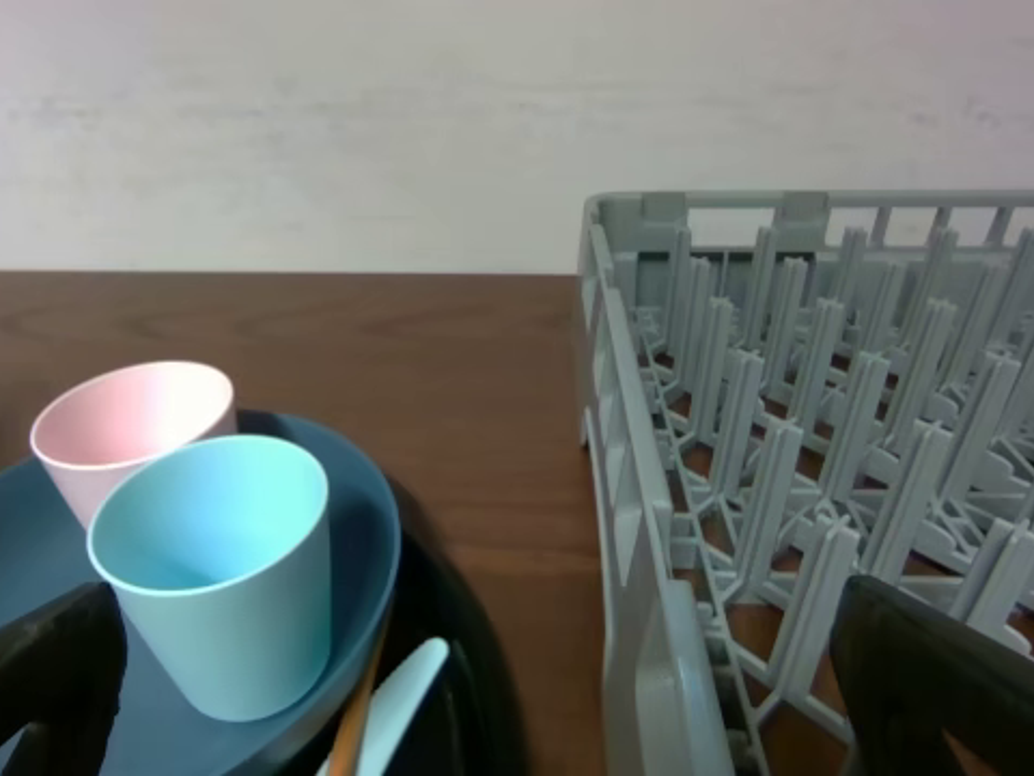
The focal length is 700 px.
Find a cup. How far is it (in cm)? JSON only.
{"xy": [147, 408], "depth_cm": 29.6}
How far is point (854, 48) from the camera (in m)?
0.498
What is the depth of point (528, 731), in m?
0.256
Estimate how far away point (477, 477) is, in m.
0.381
